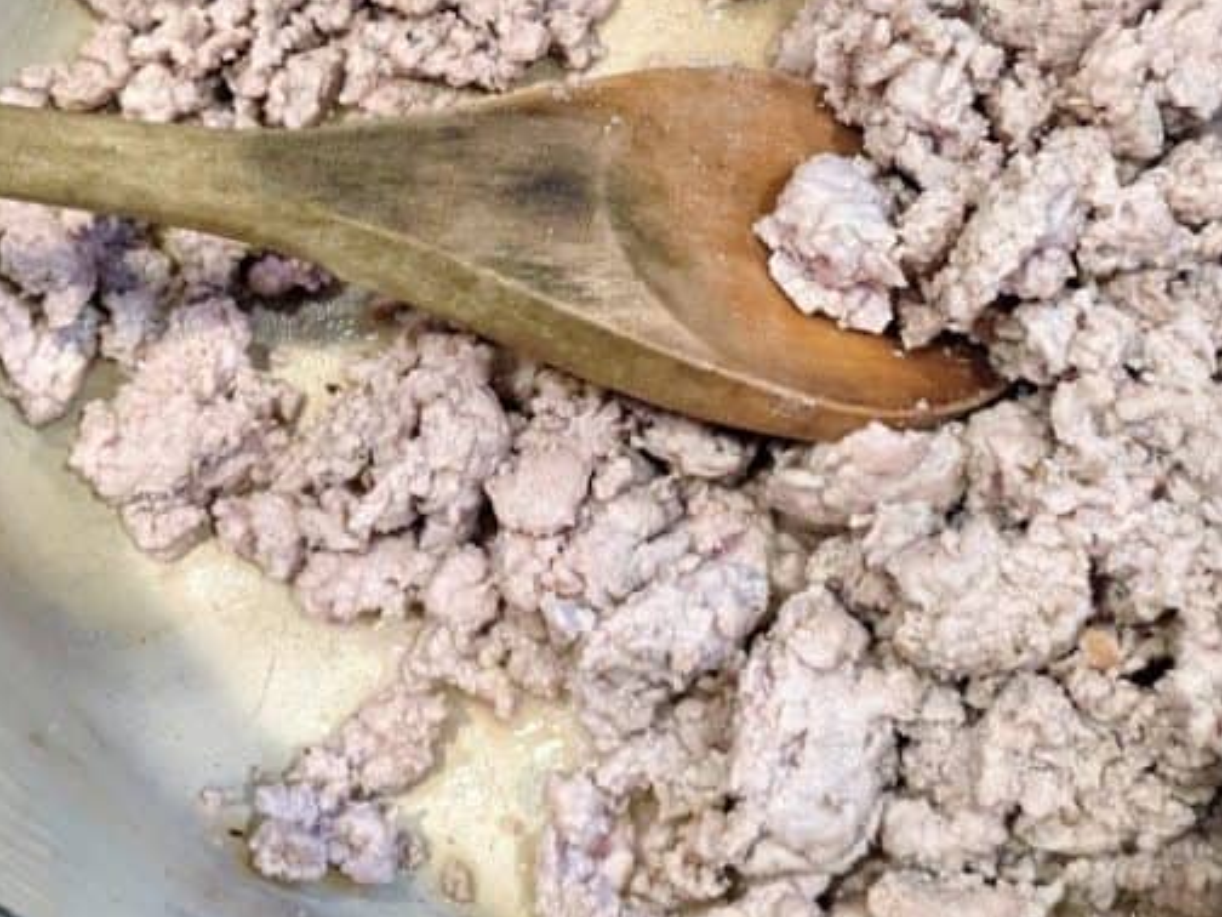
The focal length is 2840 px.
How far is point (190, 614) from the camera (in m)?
0.454
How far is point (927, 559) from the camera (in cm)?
42.6
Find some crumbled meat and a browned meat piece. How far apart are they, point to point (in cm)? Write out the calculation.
Crumbled meat: pixel (811, 741), depth ≈ 42.2 cm
Browned meat piece: pixel (350, 794), depth ≈ 43.6 cm
Offset in the image plane ≈ 7.1 cm
Depth offset = 43.6 − 42.2 = 1.4 cm
Straight-line distance = √(offset in the image plane² + depth offset²) = √(7.1² + 1.4²) = 7.2 cm
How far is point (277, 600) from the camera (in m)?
0.457
